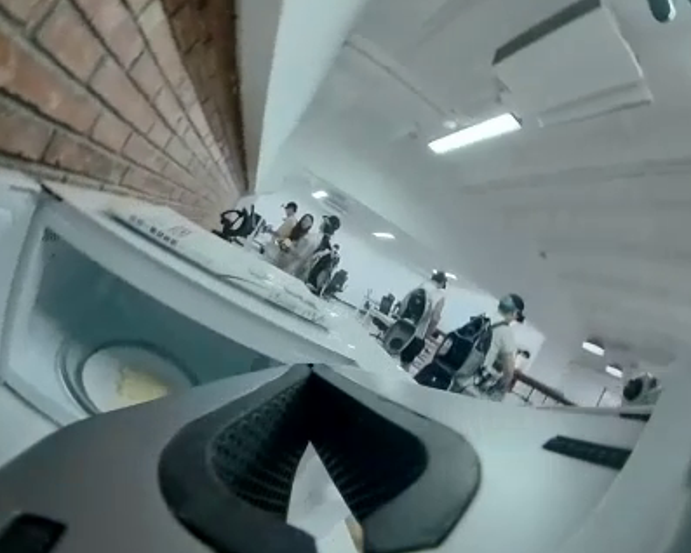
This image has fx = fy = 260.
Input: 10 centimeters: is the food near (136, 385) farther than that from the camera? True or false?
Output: True.
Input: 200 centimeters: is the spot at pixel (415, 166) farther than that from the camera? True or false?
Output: True.
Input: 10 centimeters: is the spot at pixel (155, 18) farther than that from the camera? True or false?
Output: True.
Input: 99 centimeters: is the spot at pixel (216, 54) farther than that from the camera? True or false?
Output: False.
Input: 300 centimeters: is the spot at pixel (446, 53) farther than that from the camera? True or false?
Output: False.
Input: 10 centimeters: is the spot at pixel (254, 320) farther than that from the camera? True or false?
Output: True.
